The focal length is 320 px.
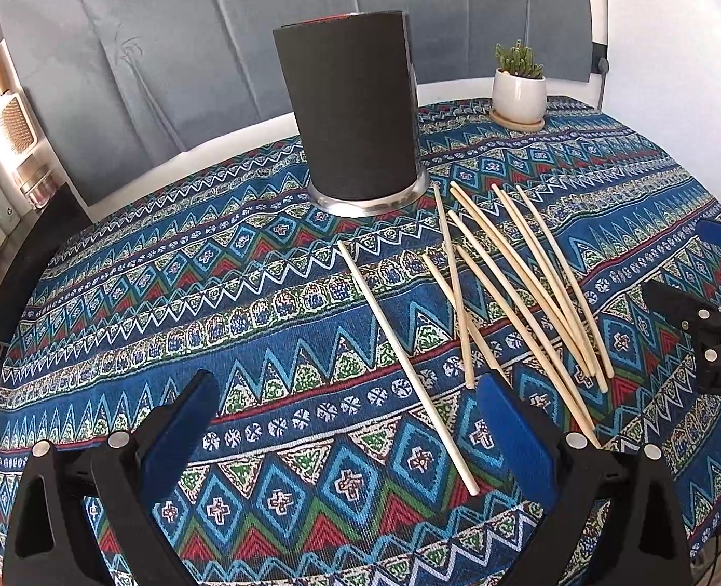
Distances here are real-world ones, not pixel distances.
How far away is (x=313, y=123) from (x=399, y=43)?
0.298 feet

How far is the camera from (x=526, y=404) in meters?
0.085

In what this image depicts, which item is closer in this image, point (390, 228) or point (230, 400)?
point (230, 400)

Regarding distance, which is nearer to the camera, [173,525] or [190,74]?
[173,525]

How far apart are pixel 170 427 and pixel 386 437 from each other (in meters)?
0.111

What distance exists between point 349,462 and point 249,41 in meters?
0.528

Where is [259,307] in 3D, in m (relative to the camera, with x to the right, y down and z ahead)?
(-0.070, 0.010, 0.214)

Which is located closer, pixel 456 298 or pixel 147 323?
pixel 456 298

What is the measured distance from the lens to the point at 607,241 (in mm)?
211

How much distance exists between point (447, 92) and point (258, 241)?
47.8 cm

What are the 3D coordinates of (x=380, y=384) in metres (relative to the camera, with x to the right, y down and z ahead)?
(0.011, 0.050, 0.173)

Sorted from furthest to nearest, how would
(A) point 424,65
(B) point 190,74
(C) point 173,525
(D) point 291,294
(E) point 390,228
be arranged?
(A) point 424,65, (B) point 190,74, (E) point 390,228, (D) point 291,294, (C) point 173,525

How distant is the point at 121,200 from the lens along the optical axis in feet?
1.507

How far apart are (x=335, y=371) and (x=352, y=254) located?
9.4 cm

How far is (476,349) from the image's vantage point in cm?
17.6

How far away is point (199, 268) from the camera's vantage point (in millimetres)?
254

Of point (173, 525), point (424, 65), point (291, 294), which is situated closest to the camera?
point (173, 525)

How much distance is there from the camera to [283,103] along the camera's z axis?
1.466 feet

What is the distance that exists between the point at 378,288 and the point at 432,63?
0.481m

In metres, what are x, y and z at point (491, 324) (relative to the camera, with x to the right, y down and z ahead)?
(0.081, 0.020, 0.184)

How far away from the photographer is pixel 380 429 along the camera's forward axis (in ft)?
0.512

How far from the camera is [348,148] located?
0.225m

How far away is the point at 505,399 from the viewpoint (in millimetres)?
91
